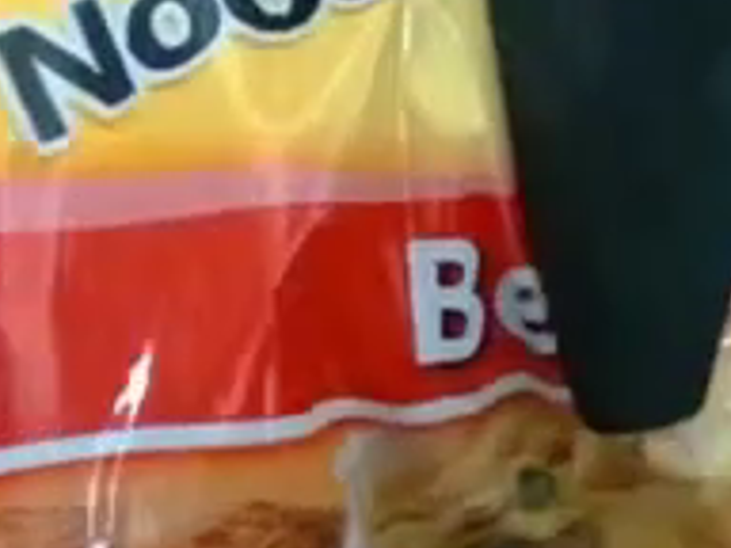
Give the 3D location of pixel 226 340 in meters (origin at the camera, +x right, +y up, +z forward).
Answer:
(-0.010, -0.005, 0.095)

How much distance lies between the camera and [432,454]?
0.324ft

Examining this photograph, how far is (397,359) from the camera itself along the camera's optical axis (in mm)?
97

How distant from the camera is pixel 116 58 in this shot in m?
0.095

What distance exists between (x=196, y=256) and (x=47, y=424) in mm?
16

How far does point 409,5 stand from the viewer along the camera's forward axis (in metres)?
0.097

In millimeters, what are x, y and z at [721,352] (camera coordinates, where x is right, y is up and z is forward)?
(30, -7, 102)

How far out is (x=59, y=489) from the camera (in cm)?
9.4

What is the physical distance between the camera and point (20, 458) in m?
0.094

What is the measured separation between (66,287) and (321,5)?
2.8 centimetres

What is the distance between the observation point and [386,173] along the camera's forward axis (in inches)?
3.76

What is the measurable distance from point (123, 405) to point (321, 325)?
0.050 ft

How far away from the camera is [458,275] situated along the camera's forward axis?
9.7 cm

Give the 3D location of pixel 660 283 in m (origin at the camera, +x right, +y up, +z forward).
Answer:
(0.023, -0.001, 0.093)

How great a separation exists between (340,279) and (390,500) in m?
0.018

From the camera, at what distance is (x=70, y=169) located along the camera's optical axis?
9.5 cm

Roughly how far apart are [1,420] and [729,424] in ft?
0.185
